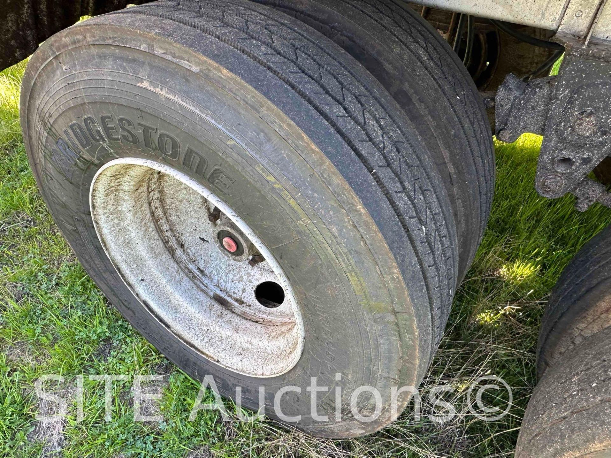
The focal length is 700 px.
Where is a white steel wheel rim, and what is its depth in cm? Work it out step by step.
Position in the image: (195, 267)
Edges: (100, 168), (291, 366)
Size in pixels = √((291 − 100)² + (366 − 168)²) = 275 px
Real size ≈ 59.0 cm
Distance = focal length × real size / size in pixels = 700 × 59.0 / 275 = 150.2 cm
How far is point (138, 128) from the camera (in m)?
1.19
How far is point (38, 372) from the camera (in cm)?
158.0
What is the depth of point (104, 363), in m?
1.60
